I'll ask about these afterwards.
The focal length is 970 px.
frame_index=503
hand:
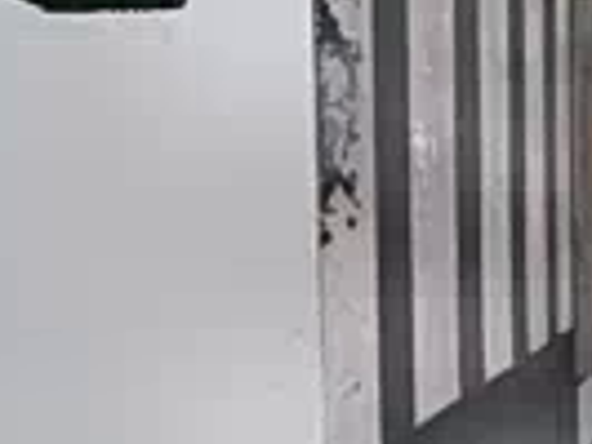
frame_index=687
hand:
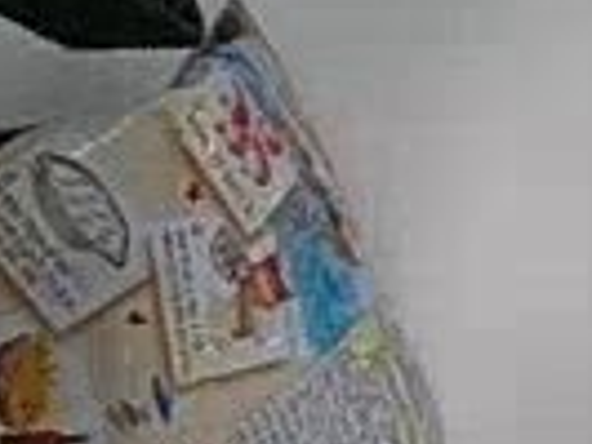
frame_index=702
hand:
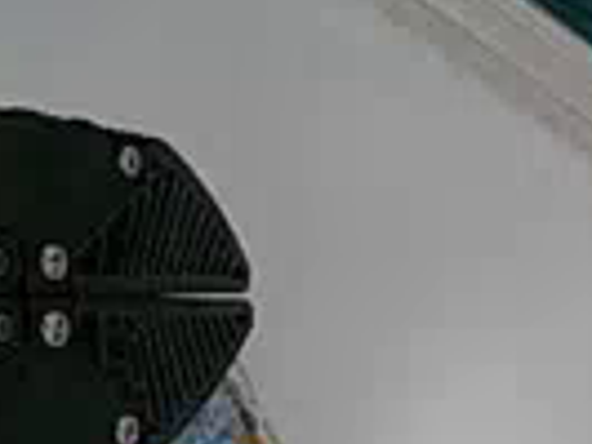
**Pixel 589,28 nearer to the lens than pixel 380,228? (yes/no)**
no

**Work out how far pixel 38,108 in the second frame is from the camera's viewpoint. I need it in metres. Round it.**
0.3 metres

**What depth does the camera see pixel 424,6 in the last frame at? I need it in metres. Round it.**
0.5 metres

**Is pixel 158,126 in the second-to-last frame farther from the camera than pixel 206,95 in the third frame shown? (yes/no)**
no

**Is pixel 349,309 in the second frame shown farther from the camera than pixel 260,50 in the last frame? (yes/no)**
no

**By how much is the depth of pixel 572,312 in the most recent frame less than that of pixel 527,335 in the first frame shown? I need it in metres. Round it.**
4.4 metres

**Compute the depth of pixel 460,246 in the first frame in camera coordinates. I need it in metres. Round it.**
3.7 metres

